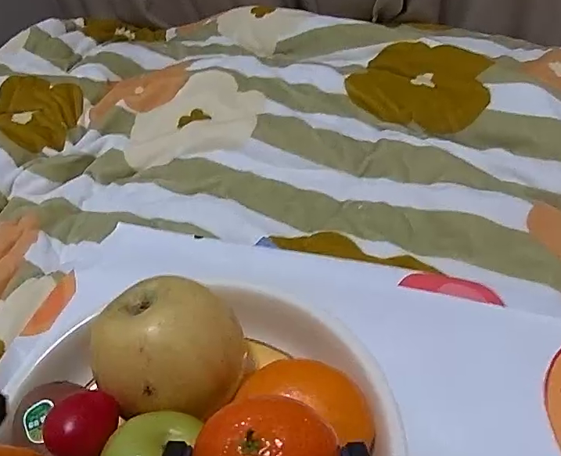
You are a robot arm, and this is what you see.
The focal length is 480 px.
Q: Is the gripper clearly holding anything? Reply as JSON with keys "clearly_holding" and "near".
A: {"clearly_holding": false, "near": "a shiny orange citrus fruit between the black tips"}
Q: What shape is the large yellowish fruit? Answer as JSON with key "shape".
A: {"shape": "round"}
Q: How far into the scene is the surface at (110,17), counting from the camera?
A: 1.35 m
Q: how far between the fruit bowl near (382,395) and the surface at (322,152)
A: 0.54 m
Q: The surface at (296,314) nearer to the lens than the fruit bowl near (382,395)? Write 1 for yes and 0 for no.
A: 0
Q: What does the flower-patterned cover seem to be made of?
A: It seems to be made of fabric.
